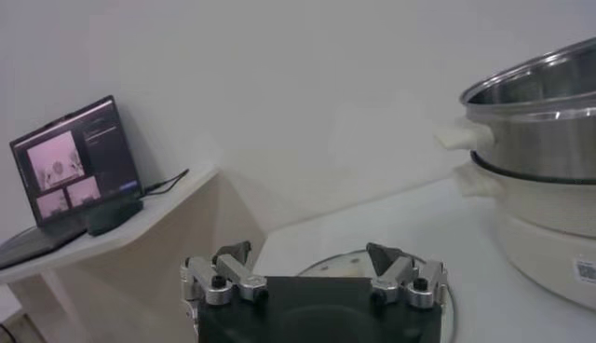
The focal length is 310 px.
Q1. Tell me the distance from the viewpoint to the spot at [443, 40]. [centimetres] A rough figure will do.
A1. 61 centimetres

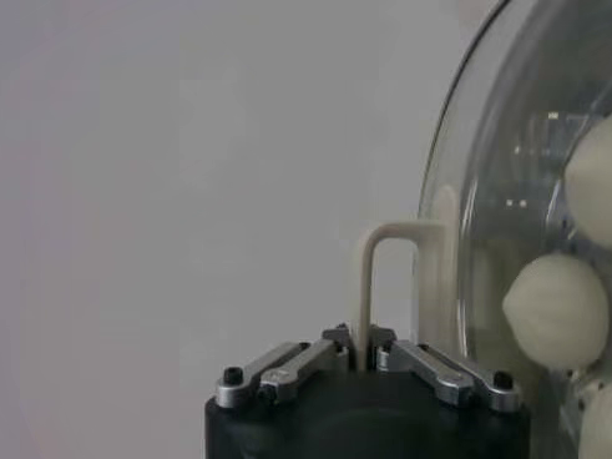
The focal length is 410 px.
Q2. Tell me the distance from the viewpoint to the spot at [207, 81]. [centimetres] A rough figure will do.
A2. 53 centimetres

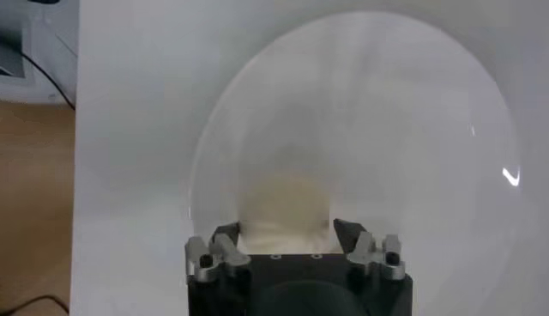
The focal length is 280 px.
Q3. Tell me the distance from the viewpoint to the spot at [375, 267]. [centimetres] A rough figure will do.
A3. 16 centimetres

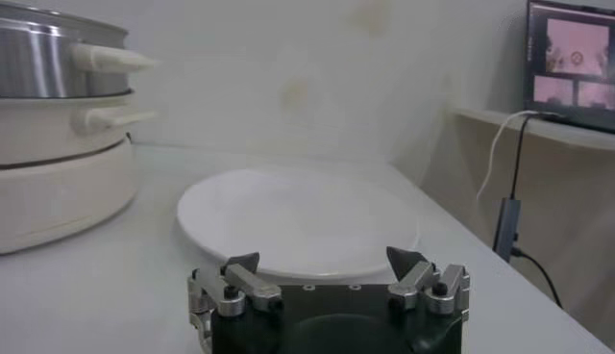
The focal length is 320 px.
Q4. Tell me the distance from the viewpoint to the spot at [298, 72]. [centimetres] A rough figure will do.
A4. 71 centimetres

